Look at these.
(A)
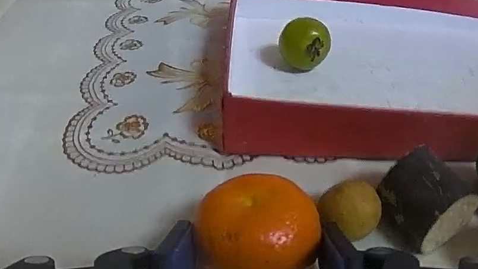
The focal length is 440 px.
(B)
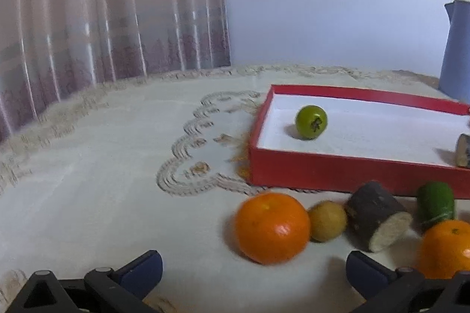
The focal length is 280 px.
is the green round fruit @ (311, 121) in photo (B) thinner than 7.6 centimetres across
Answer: Yes.
